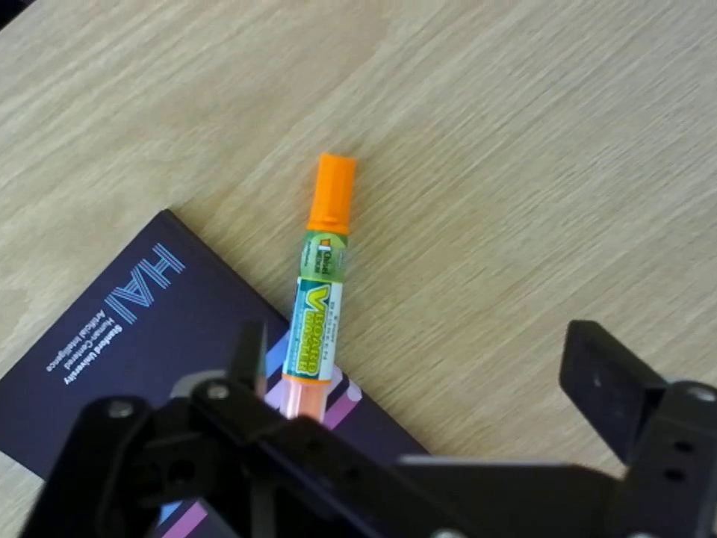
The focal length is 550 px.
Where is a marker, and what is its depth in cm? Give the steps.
Pixel: (311, 353)
Edges: (297, 284), (341, 291)
Apparent size = sqrt((341 - 297)**2 + (291 - 284)**2) = 45 px
Physical size ~ 2.0 cm
Depth = focal length * physical size / apparent size = 550 * 2.0 / 45 = 24.4 cm
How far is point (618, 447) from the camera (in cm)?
13.1
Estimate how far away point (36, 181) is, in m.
0.24
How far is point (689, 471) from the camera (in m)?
0.09
